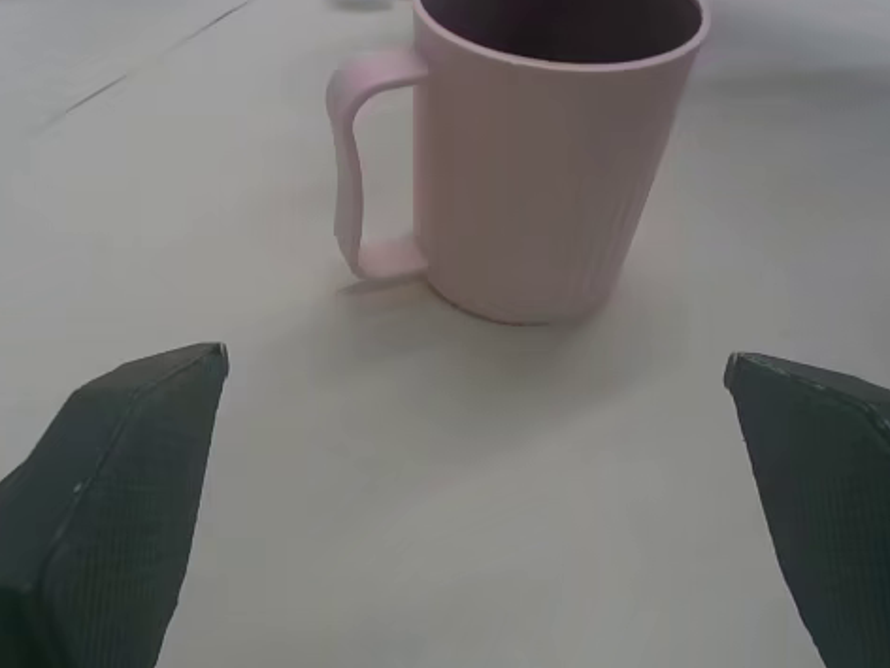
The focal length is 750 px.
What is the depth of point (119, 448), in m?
0.068
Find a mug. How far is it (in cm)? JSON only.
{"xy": [547, 25], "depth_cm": 23.4}
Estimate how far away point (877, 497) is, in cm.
7.0
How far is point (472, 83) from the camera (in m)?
0.190
